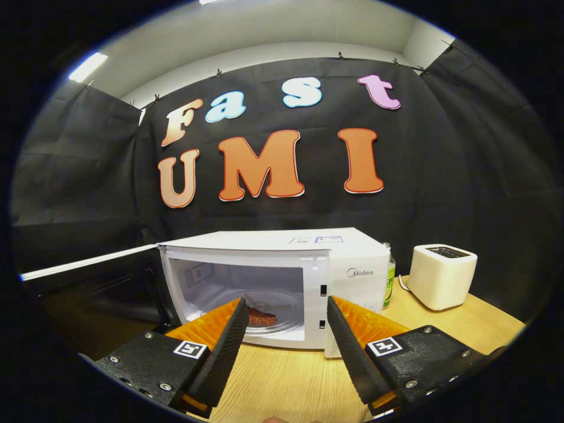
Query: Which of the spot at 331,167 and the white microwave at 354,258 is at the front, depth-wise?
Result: The white microwave at 354,258.
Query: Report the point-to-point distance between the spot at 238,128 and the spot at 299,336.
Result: 86.4 cm.
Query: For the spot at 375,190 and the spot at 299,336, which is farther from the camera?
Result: The spot at 375,190.
